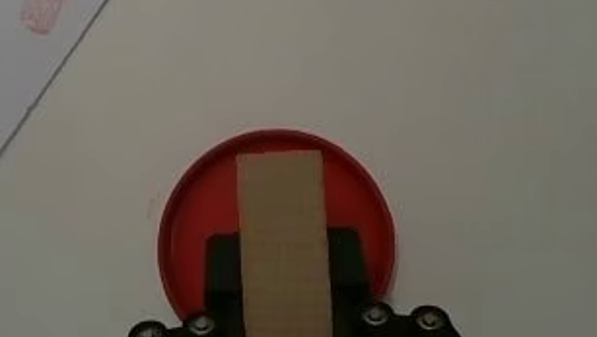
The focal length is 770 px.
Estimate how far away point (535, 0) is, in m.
0.236
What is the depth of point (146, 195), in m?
0.224
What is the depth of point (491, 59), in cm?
23.0
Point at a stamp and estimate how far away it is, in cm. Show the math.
Location: (282, 262)
Edge pixels: (242, 274), (330, 270)
Span in pixels = sqrt((330 - 242)^2 + (274 - 270)^2) = 88 px
Real span: about 1.7 cm
Depth = focal length * real span / span in pixels = 770 * 1.7 / 88 = 14.9 cm
